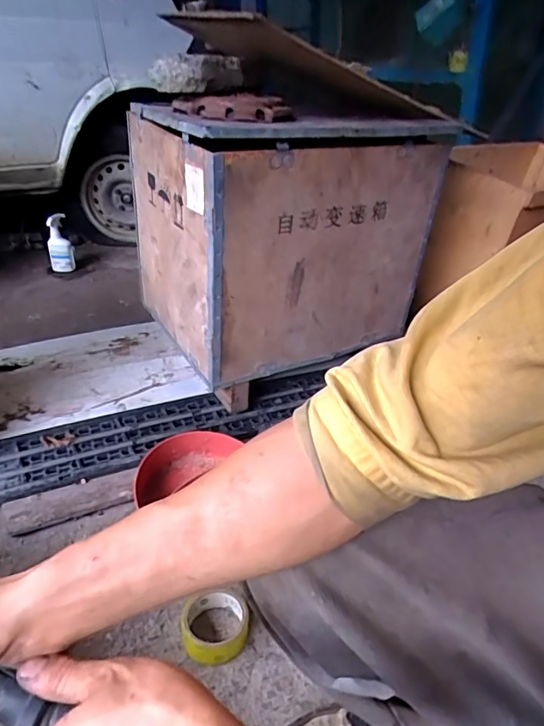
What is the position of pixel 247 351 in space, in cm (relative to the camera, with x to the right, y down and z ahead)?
(-5.4, -2.5, 105.5)

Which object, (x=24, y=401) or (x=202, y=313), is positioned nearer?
(x=202, y=313)

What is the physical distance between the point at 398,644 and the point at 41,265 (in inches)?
84.59

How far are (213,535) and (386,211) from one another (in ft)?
2.952

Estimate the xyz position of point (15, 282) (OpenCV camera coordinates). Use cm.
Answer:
(-101.8, -31.8, 190.8)

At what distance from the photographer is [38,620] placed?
279 millimetres

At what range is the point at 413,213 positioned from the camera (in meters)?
1.070

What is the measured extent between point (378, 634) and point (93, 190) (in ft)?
7.261

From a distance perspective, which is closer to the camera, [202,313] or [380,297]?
[202,313]

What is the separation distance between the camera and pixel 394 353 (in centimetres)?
32.9

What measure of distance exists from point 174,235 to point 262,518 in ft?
2.735

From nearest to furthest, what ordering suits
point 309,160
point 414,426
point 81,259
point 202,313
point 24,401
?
point 414,426 → point 309,160 → point 202,313 → point 24,401 → point 81,259

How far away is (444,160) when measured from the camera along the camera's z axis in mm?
1028

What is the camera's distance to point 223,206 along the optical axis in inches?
33.02

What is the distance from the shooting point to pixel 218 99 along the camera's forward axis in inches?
36.89

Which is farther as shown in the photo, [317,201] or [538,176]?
[538,176]

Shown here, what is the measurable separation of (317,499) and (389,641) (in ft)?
0.409

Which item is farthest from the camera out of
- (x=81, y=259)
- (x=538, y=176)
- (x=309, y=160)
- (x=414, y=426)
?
(x=81, y=259)

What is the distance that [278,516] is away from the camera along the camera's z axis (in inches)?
11.46

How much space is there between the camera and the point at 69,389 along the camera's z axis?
1.206 m

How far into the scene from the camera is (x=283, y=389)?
4.079 feet

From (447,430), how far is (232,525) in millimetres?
139

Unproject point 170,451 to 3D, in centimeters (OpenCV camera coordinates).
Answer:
(-20.5, 17.9, 97.4)
